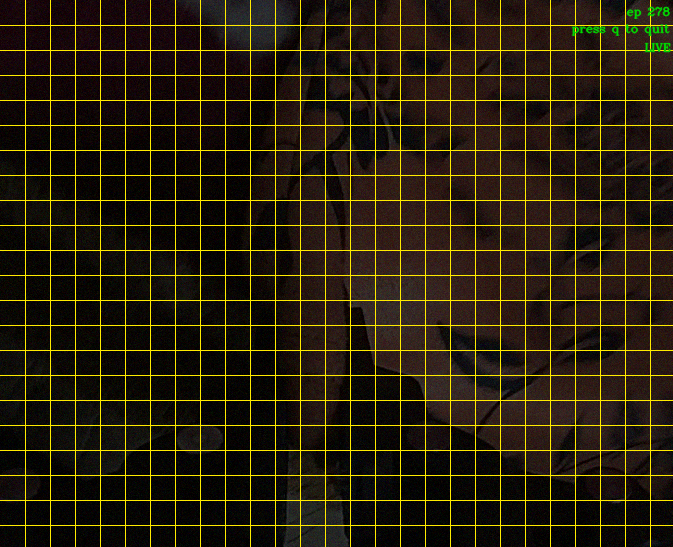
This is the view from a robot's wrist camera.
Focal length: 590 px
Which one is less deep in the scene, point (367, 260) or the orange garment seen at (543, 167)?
point (367, 260)
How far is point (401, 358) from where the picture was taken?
5.8 inches
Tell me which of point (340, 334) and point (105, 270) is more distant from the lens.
point (105, 270)
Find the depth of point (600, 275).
7.5 inches
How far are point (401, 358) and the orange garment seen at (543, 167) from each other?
3.8 inches
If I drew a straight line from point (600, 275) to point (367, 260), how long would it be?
3.7 inches
